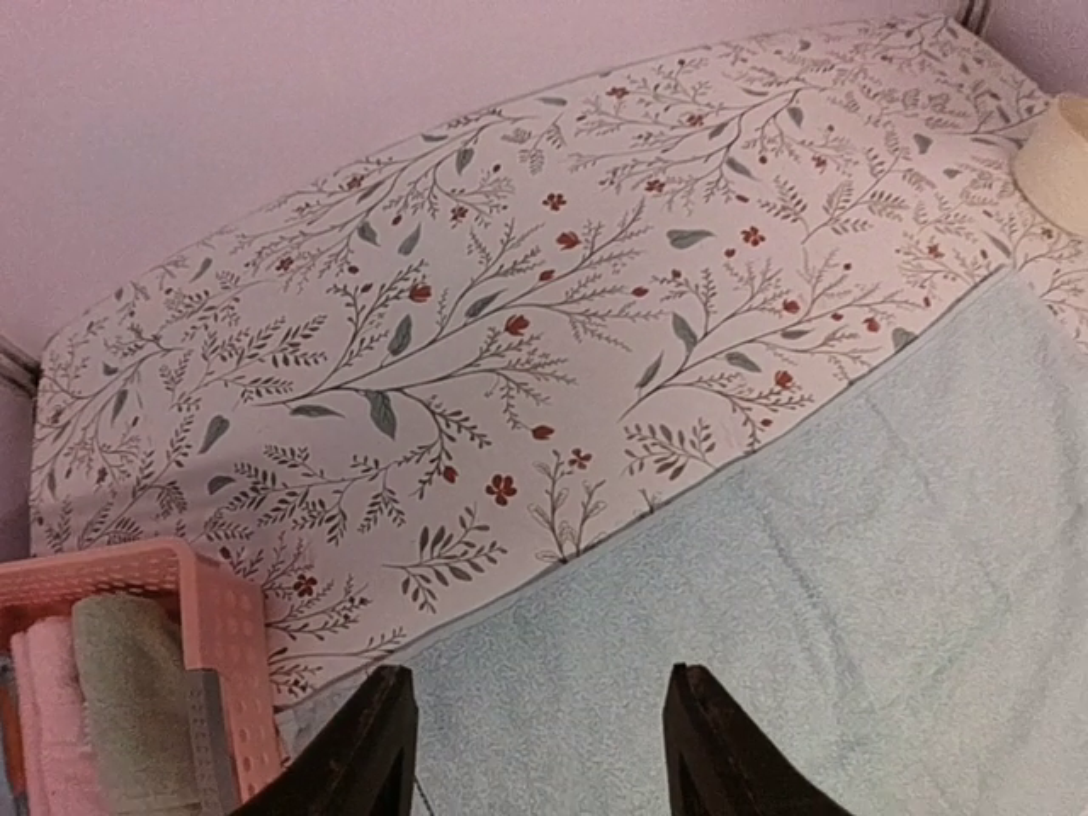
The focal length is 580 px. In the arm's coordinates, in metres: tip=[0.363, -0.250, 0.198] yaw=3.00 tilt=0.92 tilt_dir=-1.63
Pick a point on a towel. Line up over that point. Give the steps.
Towel: at (130, 662)
Going straight down, the gripper lands at: (582, 679)
Gap right in the image ≈ -0.244 m
Gap up in the image ≈ -0.016 m, ignoring height (the point only appears above the landing spot because of the viewpoint)
Image right, in the arm's axes = (cos(yaw), sin(yaw)) = (cos(3.00), sin(3.00)) = (-0.990, 0.141)
Image up, in the arm's axes = (-sin(yaw), cos(yaw)) = (-0.141, -0.990)
Move = gap right · image right + gap up · image up = -0.244 · (-0.990, 0.141) + (-0.016) · (-0.141, -0.990) = (0.244, -0.019) m
Target = tip + move = (0.363, -0.250) + (0.244, -0.019) = (0.607, -0.269) m
Length of the move = √(0.244² + (-0.019)²) = 0.245 m
Lined up to begin with (within 0.02 m)? 0.245 ≥ 0.02, so no
